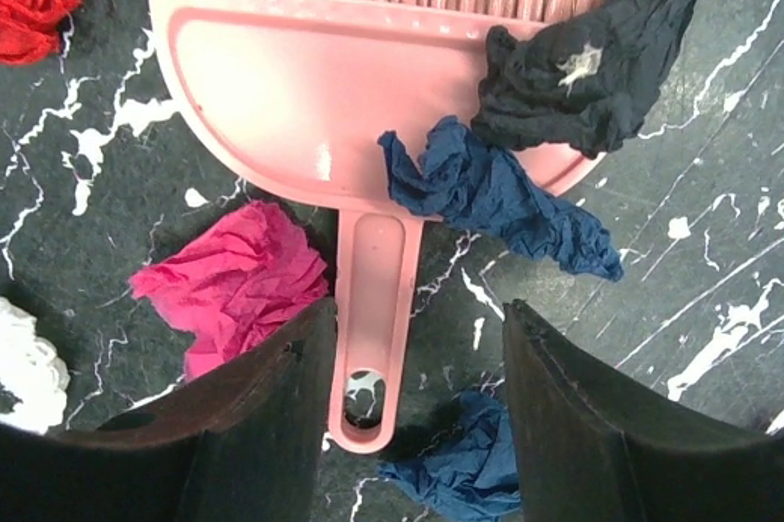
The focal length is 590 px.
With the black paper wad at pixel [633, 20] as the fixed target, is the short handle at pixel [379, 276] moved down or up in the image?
Up

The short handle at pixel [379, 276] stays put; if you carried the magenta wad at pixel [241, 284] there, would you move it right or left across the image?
Right

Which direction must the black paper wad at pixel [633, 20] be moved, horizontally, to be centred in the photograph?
Left

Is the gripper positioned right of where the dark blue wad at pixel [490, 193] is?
No

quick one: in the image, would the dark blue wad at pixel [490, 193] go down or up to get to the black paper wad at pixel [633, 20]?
Up

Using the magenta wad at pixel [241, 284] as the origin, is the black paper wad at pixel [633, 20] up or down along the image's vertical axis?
Up

